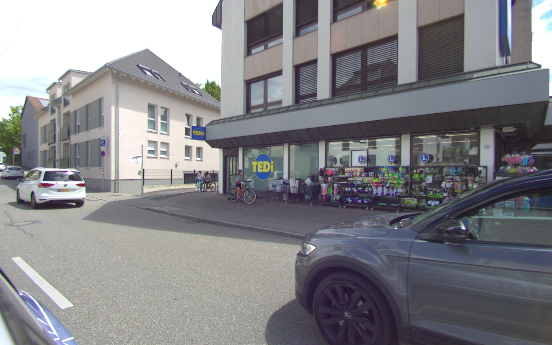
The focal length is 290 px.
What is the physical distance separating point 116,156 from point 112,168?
2.83ft

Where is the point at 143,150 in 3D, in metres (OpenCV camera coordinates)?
(-9.98, -1.59, 22.29)

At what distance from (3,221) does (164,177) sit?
613 inches

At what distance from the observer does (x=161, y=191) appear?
756 inches

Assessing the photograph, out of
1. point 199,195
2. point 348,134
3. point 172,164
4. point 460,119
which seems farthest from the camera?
point 172,164

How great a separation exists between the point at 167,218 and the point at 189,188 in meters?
12.8

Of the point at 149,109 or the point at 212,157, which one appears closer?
the point at 149,109

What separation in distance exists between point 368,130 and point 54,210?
12.3 metres

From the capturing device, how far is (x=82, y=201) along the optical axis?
11.4 meters

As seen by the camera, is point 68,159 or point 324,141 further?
point 68,159

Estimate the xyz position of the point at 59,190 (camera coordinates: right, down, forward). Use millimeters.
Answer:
(-8093, 706, 10960)

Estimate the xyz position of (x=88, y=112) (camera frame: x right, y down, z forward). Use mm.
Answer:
(-15131, -4724, 23698)

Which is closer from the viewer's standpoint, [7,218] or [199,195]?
[7,218]

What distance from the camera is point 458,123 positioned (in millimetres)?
7914

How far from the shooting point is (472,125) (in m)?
7.82

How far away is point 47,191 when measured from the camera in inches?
422

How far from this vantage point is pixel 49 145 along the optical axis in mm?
33058

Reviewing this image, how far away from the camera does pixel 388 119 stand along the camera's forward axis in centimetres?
890

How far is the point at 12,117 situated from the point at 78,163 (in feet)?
206

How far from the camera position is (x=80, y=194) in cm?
1150

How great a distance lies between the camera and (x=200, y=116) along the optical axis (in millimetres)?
28533

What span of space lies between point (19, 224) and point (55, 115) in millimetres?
28522

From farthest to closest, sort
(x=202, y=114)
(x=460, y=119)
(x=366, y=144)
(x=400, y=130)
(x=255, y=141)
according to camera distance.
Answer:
1. (x=202, y=114)
2. (x=366, y=144)
3. (x=255, y=141)
4. (x=400, y=130)
5. (x=460, y=119)
